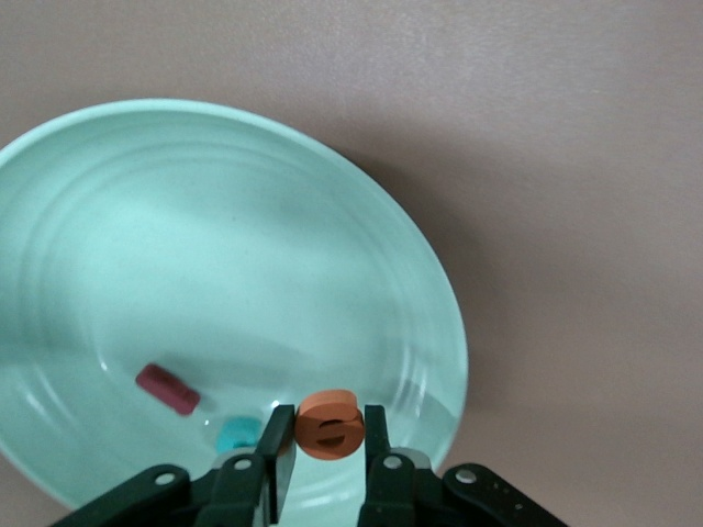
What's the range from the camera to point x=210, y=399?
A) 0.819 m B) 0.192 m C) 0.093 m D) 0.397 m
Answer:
B
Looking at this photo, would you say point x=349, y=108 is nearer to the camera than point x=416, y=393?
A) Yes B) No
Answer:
A
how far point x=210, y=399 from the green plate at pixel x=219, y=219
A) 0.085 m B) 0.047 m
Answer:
A
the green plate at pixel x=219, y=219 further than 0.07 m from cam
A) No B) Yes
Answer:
B
